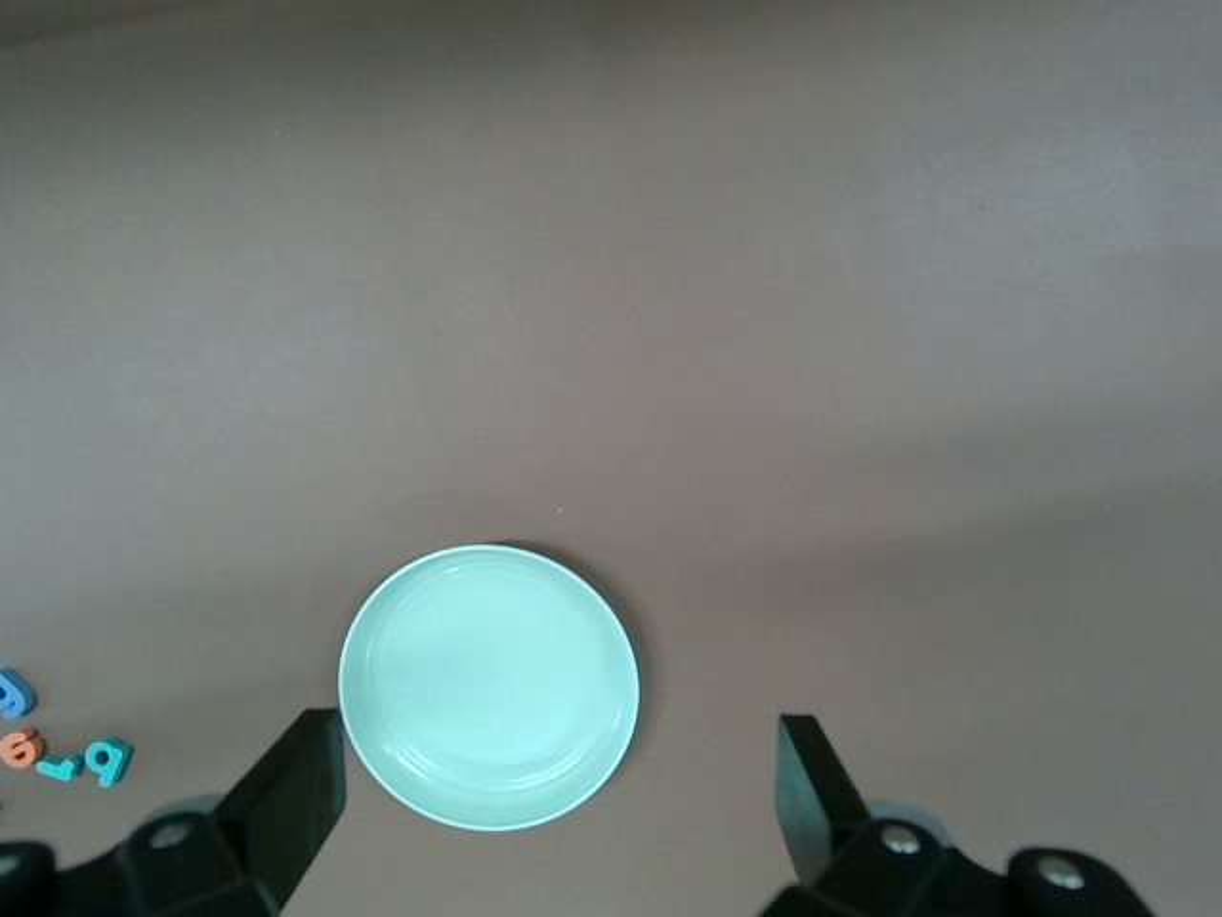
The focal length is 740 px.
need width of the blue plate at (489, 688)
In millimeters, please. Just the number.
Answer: 198
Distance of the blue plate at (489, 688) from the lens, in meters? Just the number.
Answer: 0.509
